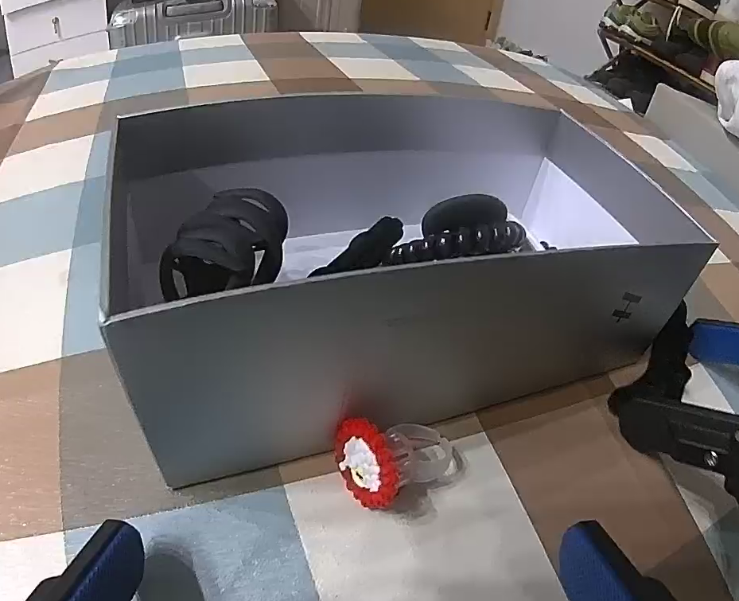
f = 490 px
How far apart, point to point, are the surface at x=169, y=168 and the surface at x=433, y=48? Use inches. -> 17.4 in
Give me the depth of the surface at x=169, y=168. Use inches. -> 6.1 in
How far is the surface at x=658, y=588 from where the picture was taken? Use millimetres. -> 66 mm
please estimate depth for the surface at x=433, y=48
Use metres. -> 0.500 m
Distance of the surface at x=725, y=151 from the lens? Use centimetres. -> 39.2 cm
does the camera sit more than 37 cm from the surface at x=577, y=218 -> no
